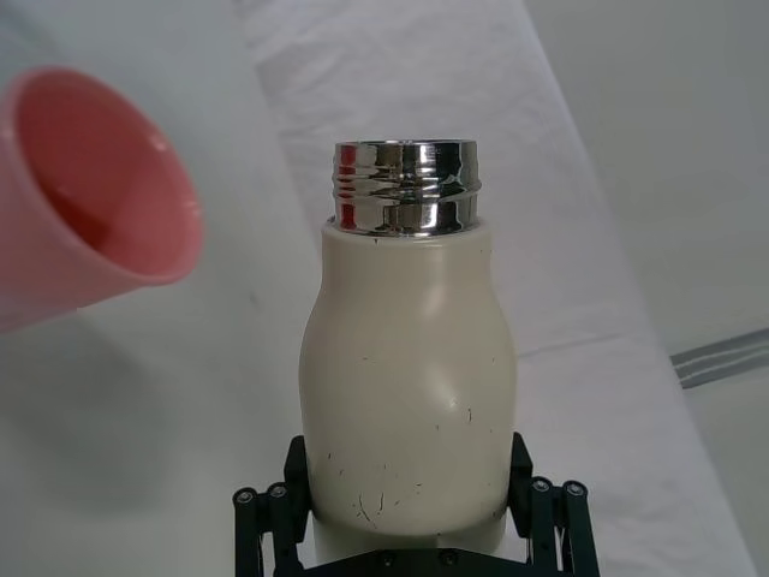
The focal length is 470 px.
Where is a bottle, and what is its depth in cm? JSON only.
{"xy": [406, 366], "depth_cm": 12.0}
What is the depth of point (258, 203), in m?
0.422
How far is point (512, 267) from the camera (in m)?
0.522
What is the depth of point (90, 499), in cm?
18.4
